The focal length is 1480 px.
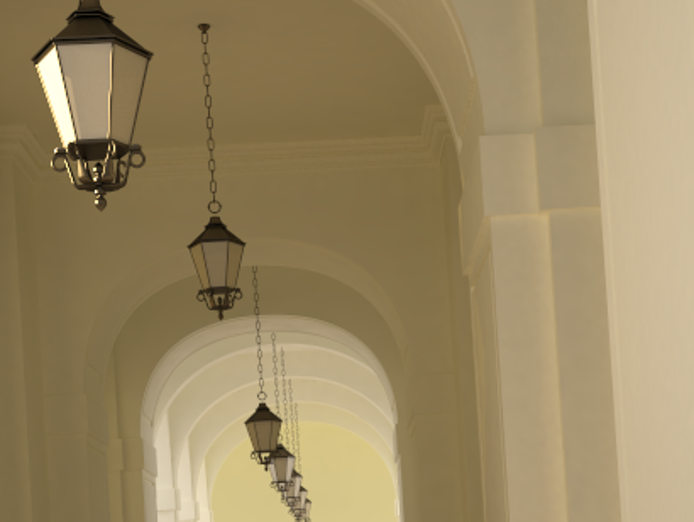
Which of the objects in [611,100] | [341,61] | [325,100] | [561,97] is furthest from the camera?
[325,100]

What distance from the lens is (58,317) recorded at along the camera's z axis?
54.1ft

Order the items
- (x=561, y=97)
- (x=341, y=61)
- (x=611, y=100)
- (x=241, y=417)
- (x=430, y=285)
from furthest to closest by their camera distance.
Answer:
(x=241, y=417)
(x=430, y=285)
(x=341, y=61)
(x=561, y=97)
(x=611, y=100)

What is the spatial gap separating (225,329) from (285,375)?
8439mm

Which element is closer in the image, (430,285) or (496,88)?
(496,88)

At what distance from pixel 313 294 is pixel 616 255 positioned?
16666 millimetres

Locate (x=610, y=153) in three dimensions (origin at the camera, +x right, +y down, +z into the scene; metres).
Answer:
(0.80, -0.32, 4.62)

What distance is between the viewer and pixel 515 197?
7.98 metres

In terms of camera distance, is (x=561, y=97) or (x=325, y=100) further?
(x=325, y=100)

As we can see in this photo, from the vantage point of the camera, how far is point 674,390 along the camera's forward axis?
3.82 meters

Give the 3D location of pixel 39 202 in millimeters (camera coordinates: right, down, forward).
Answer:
(-3349, -598, 16784)

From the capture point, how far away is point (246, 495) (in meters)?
42.5

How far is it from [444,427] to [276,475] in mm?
8121

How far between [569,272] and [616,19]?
3455mm

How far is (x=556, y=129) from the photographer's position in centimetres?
795

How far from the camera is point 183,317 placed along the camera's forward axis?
69.2ft

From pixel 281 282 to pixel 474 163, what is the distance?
13.0 m

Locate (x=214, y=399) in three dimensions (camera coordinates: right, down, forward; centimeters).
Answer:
(-267, 276, 2994)

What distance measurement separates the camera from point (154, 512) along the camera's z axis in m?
21.6

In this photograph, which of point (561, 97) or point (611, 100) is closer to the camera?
point (611, 100)

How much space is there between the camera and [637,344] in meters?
4.28

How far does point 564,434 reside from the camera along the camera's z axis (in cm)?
764

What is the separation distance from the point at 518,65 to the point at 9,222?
8.74 metres
